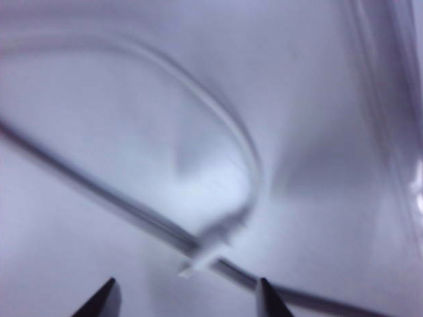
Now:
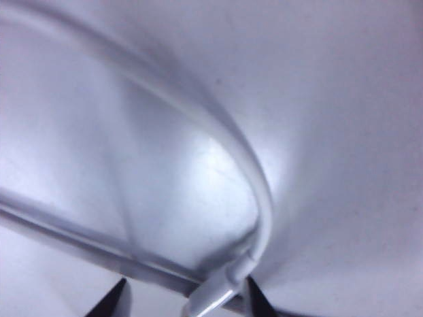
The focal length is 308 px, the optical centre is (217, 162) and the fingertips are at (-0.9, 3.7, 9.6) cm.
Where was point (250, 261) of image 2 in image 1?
[242, 227]
